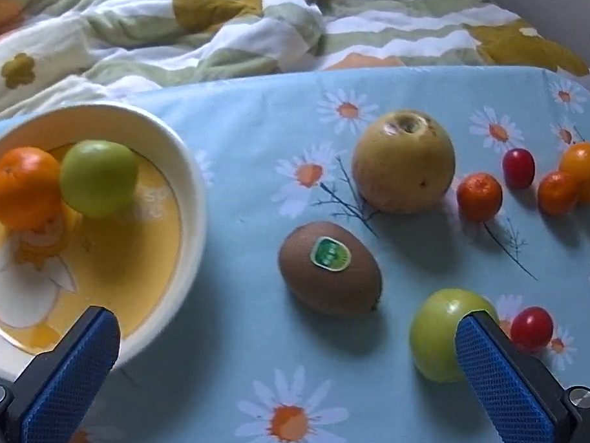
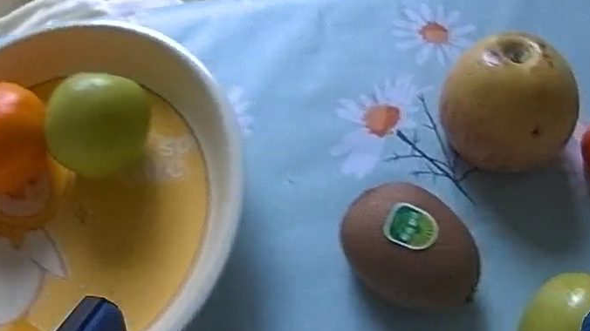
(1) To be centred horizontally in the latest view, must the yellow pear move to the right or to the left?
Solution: Left
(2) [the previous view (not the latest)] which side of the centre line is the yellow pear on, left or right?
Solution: Right
